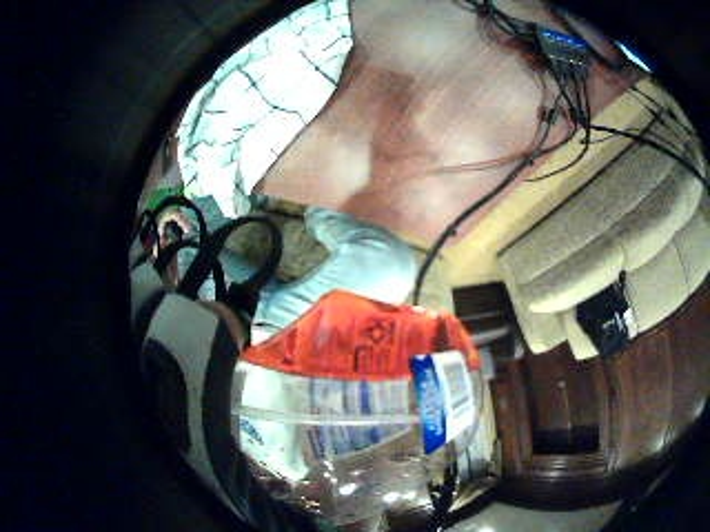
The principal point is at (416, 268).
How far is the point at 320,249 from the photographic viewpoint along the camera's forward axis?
15.65 inches

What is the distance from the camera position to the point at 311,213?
0.354 metres

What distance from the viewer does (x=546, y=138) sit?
0.166 meters

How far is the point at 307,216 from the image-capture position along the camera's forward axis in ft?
1.199
